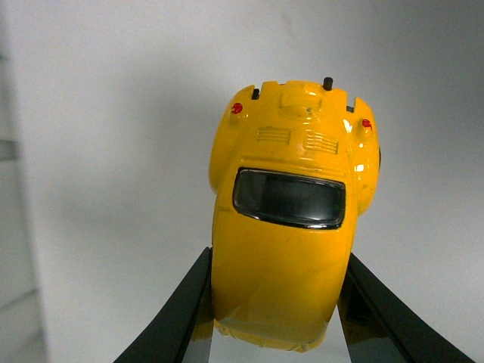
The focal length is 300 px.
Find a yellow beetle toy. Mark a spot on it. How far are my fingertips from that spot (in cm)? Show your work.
Where the fingertips would meet: at (268, 249), depth ≈ 10.2 cm
Yellow beetle toy: at (295, 160), depth ≈ 7.4 cm
Ahead = object depth - fingertip depth = 7.4 - 10.2 = -2.8 cm
Right of the fingertips ≈ 0.4 cm
Down from the fingertips ≈ -2.7 cm
Distance = √(ahead² + right² + down²) = √((-2.8)² + 0.4² + (-2.7)²) = 3.9 cm
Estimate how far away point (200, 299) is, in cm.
7.1
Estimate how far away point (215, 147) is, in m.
0.087
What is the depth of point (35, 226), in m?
0.275
